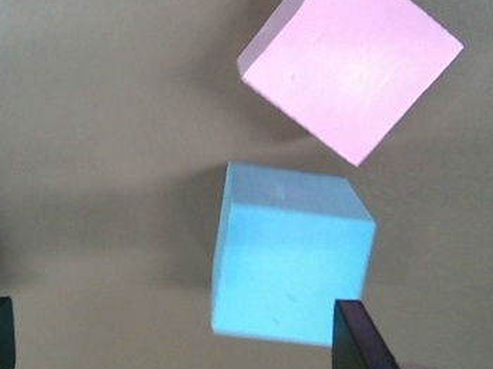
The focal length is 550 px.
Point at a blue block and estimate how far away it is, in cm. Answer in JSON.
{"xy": [295, 230], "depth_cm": 22.6}
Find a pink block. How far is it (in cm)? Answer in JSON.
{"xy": [345, 55], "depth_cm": 20.8}
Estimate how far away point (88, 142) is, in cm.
28.2
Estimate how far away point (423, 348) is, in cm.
30.3
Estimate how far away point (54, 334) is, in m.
0.309
